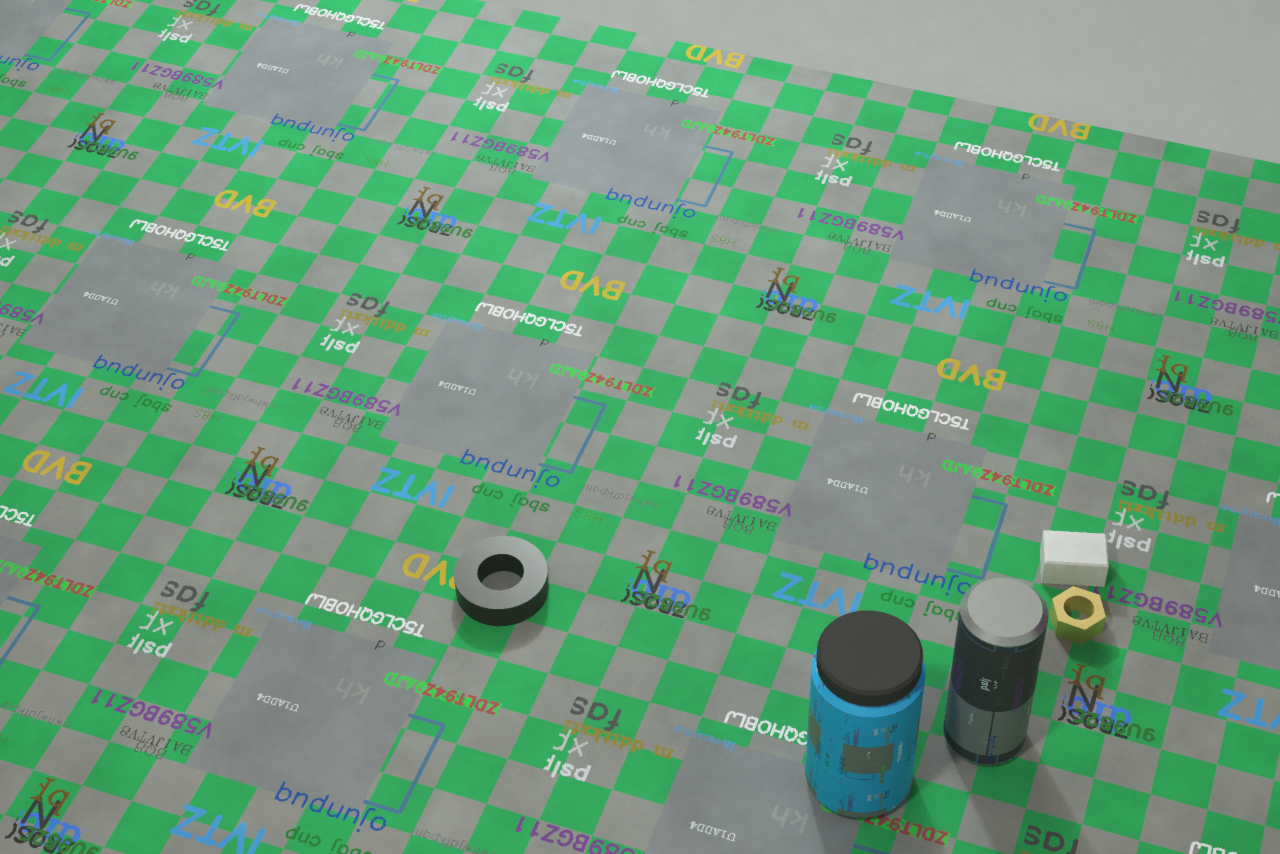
Estimate depth: the point at (1190,346). Report lengths in m. Answer in JSON.
Answer: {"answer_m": 1.65}
Estimate depth: the block near (1074,558). Report lengths in m. Answer in JSON.
Answer: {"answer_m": 1.48}
Estimate depth: the jar near (864,713). Report lengths in m. Answer in JSON.
Answer: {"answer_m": 1.29}
Estimate depth: the point at (706,1). Report lengths in m. Answer in JSON.
Answer: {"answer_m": 3.13}
Estimate depth: the can near (994,669). Report lengths in m. Answer in JSON.
Answer: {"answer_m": 1.32}
Estimate depth: the point at (1173,60). Report lengths in m. Answer in JSON.
Answer: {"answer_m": 3.02}
What's the depth to the nut near (1082,605)? Report lengths in m. Answer in JSON.
Answer: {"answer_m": 1.48}
Is the point at (102,819) in excess of 3.3m from the lens? Answer in JSON.
Answer: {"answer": false}
